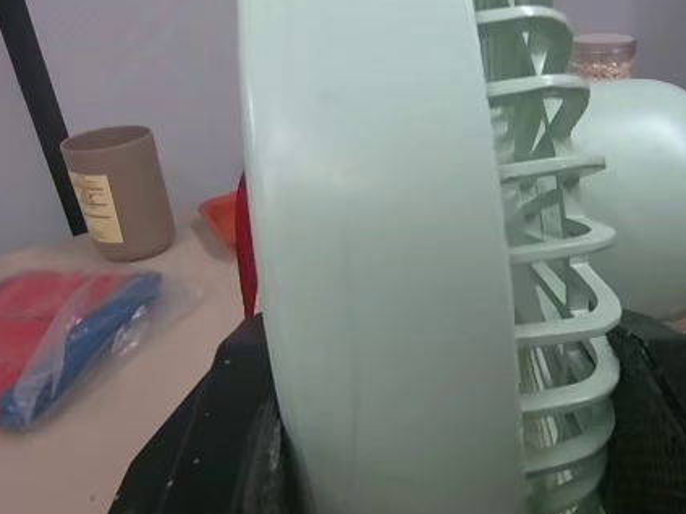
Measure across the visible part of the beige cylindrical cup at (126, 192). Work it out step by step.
True size: about 6.7 cm
Edges: (79, 204), (164, 183)
Apparent size = sqrt((164 - 79)^2 + (204 - 183)^2) = 88 px
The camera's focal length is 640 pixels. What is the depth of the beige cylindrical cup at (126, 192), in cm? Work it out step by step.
Depth = focal length * true size / apparent size = 640 * 6.7 / 88 = 48.7 cm
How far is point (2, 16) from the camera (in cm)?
59.5
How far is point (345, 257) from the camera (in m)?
0.06
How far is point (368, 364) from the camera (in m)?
0.06
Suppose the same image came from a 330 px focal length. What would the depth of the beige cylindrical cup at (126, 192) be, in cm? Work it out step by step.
Depth = focal length * true size / apparent size = 330 * 6.7 / 88 = 25.1 cm
